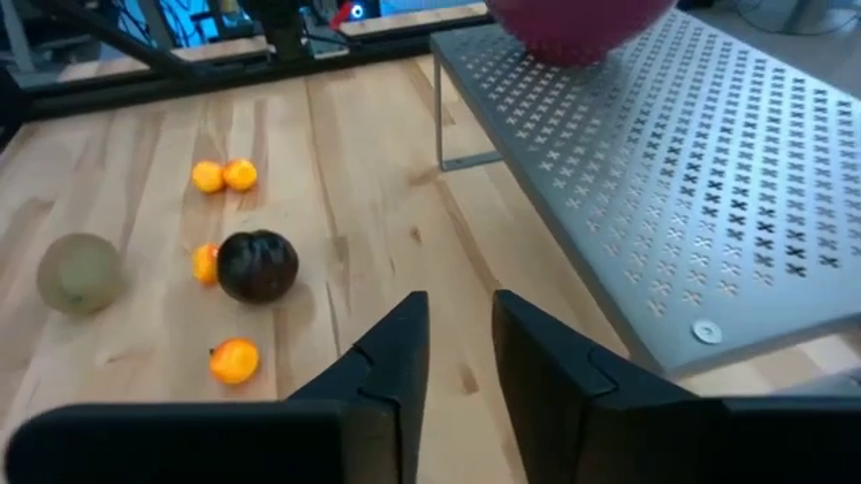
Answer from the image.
what depth is the small orange fruit located at (234,358) at
A rough figure will do. approximately 291 millimetres
Can the hand, opened 17 millimetres, get around the small orange fruit located at (234,358)? nope
